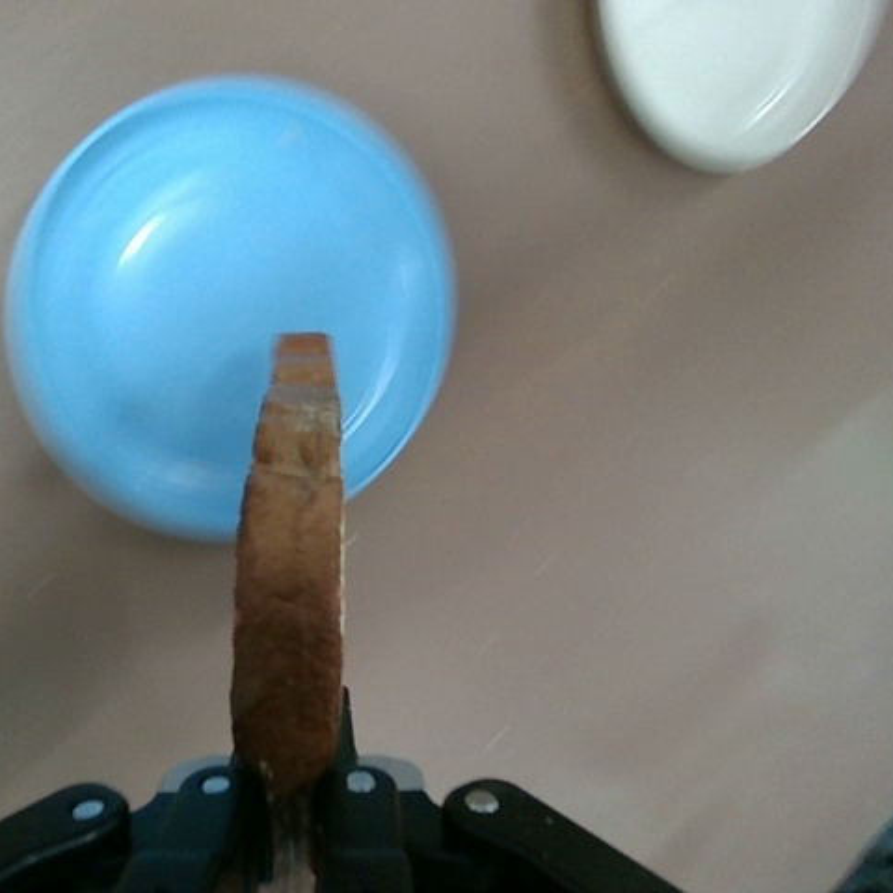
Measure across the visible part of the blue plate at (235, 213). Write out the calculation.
Physical span ≈ 21.7 cm
Opposite edges: (15, 379), (442, 226)
Apparent span = √((442 - 15)² + (379 - 226)²) = 454 px
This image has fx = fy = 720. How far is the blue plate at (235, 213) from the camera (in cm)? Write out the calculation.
Distance = focal length · physical span / apparent span = 720 · 21.7 / 454 = 34.4 cm
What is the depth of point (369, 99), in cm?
34.2
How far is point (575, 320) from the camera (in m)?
0.420
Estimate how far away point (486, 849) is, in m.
0.100
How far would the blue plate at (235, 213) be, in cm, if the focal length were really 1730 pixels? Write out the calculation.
Distance = focal length · physical span / apparent span = 1730 · 21.7 / 454 = 82.7 cm
